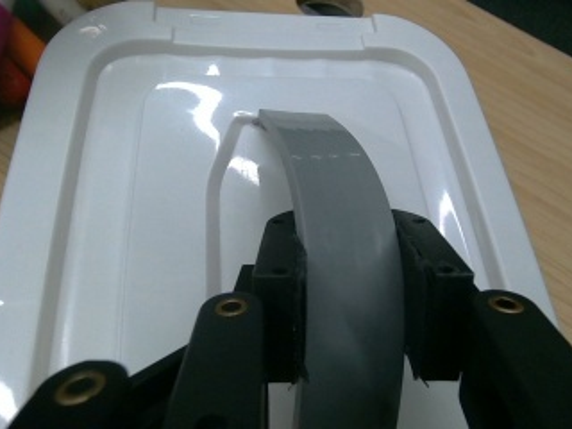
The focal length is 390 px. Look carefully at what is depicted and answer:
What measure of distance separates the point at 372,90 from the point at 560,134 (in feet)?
0.412

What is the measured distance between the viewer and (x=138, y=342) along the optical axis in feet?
0.510

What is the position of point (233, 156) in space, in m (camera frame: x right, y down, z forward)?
(-0.026, -0.029, 0.198)

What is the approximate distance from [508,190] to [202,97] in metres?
0.168

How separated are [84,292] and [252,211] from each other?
7.7 cm

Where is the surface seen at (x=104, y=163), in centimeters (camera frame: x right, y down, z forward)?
(-8.6, -2.4, 19.1)

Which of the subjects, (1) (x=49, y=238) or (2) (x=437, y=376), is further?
(1) (x=49, y=238)

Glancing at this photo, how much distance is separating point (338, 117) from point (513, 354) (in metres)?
0.179

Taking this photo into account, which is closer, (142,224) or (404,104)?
(142,224)

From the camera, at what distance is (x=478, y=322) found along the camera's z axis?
6.4 cm

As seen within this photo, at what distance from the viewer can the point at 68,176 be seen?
0.602 feet

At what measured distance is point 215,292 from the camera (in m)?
0.167

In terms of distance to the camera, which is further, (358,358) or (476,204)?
(476,204)

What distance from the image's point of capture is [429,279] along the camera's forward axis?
0.235ft

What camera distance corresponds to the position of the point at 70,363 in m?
0.150

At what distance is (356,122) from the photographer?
216 mm

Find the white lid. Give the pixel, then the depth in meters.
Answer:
[50,222], 0.172 meters

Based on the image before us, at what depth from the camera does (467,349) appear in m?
0.069
